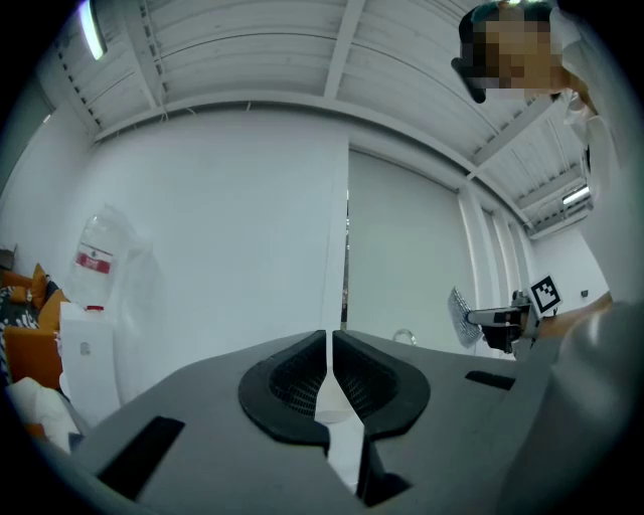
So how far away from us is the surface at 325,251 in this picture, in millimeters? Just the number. 770
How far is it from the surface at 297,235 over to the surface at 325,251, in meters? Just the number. 0.167
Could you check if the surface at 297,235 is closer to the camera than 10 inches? No
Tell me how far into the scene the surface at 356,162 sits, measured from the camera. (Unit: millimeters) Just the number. 1214
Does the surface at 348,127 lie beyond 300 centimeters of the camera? No
